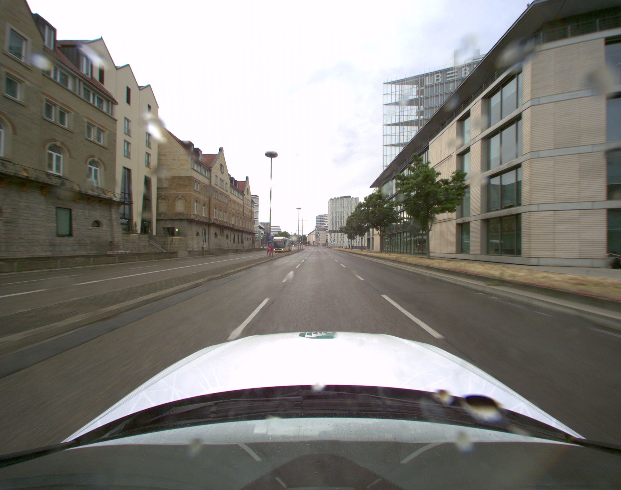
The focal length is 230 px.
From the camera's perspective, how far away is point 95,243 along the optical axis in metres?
21.4

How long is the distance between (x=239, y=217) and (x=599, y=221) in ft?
200

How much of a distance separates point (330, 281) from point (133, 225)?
114 feet

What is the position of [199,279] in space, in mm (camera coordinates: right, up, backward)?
(-4979, -1524, -10075)

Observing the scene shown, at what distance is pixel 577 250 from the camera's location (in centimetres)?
1523

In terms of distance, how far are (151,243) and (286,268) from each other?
26.7 meters

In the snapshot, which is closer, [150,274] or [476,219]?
[150,274]

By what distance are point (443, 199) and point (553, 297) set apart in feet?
44.7

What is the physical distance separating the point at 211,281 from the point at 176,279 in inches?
51.3

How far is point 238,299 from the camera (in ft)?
22.0

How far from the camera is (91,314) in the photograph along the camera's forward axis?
4.86 m

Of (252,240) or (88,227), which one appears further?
(252,240)

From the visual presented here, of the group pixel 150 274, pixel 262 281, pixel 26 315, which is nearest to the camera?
pixel 26 315

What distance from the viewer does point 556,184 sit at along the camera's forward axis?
51.5ft

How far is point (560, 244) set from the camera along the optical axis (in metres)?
15.6

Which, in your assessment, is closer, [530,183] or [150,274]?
[150,274]

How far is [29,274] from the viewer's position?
13.1 m

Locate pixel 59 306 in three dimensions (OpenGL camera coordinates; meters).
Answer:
(-5.77, -1.40, -5.25)

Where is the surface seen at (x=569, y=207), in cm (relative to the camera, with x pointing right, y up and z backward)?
(1688, 239, -1542)

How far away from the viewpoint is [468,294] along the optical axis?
23.2 ft

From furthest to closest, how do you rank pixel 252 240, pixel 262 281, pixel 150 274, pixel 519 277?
pixel 252 240
pixel 150 274
pixel 262 281
pixel 519 277

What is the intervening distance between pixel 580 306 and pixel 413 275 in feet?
21.9

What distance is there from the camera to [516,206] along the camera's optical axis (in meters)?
17.7
